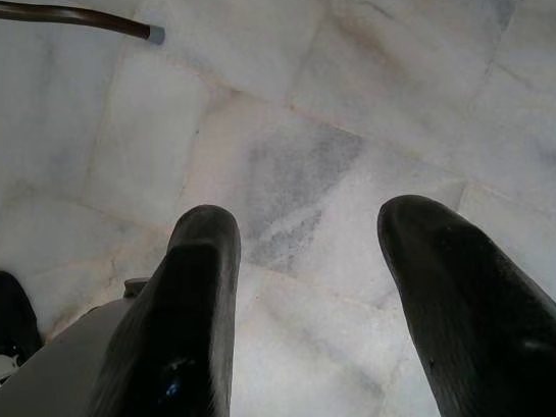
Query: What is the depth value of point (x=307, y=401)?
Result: Approx. 25.8 inches.
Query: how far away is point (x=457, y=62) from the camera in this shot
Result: Approx. 25.9 inches.
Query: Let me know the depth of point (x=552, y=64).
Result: Approx. 26.4 inches.
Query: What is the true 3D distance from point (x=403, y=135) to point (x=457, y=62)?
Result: Approx. 5.8 inches.
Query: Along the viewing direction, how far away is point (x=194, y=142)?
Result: Approx. 25.0 inches.
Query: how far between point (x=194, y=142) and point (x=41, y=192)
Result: Approx. 9.8 inches.
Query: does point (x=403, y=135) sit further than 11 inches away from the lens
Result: Yes.
